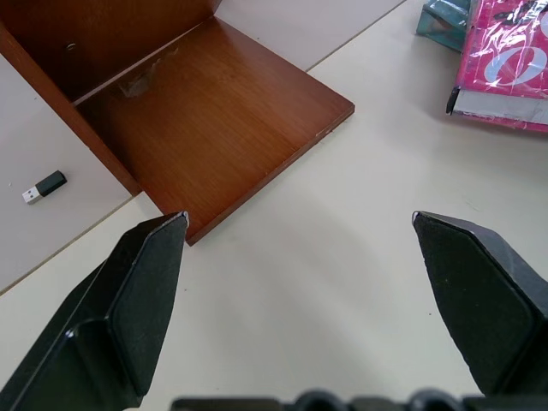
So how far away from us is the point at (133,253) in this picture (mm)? 71 millimetres
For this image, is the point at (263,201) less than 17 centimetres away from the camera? No
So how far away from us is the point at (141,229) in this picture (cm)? 8.1 centimetres
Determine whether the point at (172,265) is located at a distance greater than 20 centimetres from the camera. No
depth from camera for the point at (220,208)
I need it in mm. 239 millimetres
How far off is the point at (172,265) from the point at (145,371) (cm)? 2.7 centimetres
